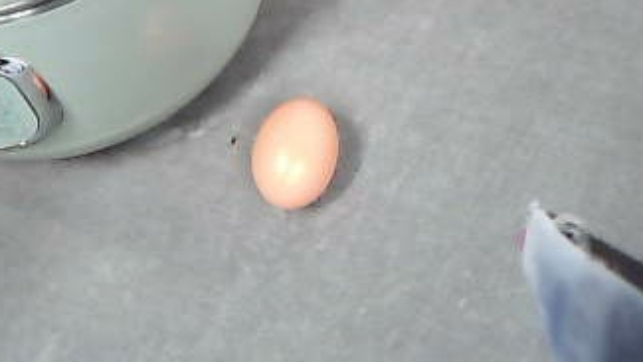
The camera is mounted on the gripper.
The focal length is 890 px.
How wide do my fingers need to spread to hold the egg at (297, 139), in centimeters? 4.2
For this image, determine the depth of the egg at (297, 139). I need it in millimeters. 435
